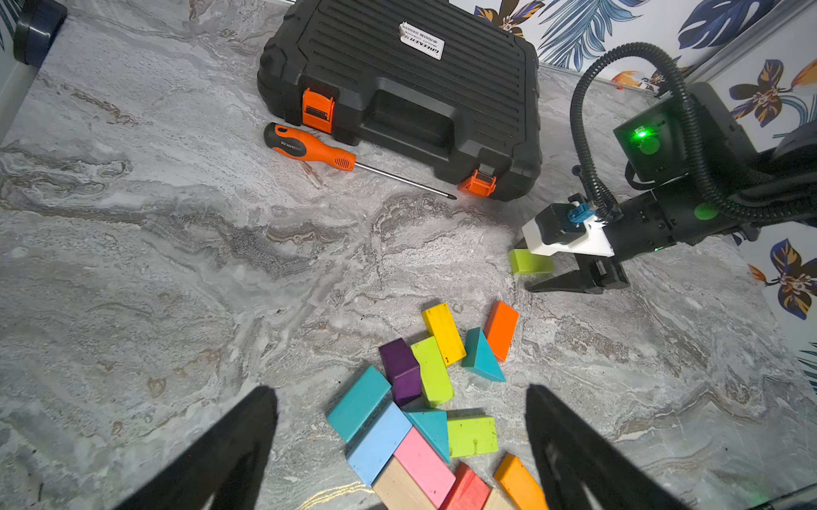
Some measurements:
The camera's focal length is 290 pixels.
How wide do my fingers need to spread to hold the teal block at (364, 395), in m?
around 0.030m
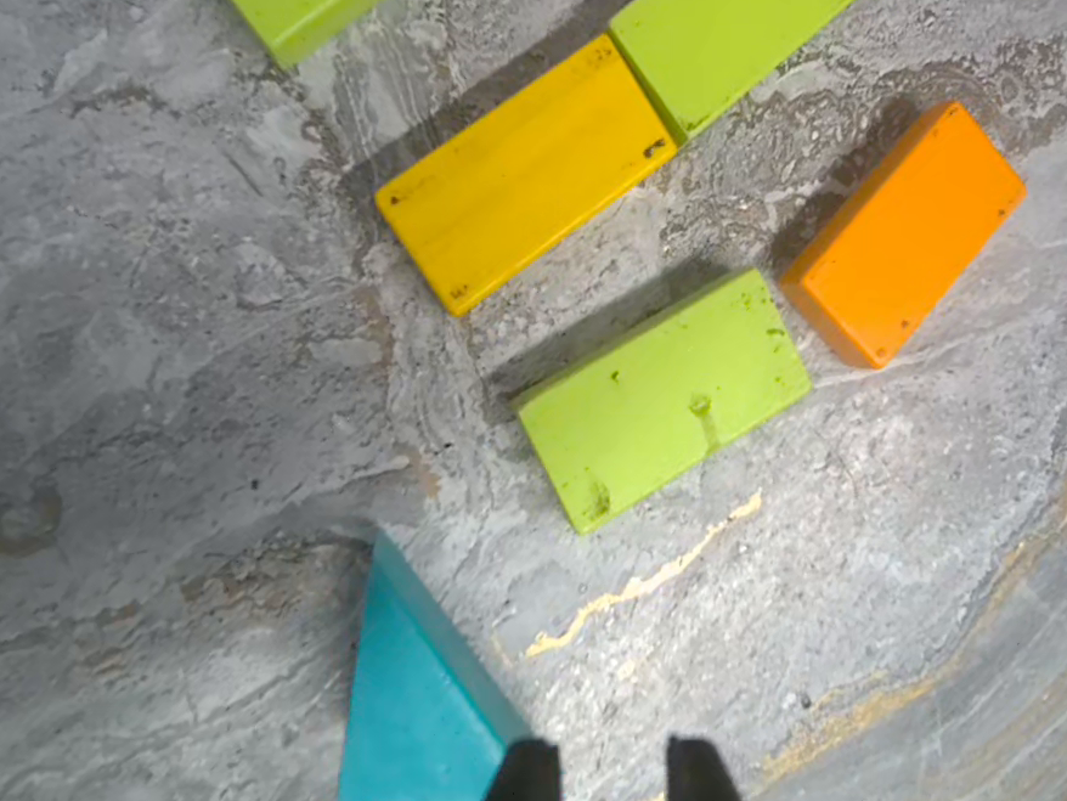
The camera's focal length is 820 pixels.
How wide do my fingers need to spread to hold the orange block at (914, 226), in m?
around 0.031m
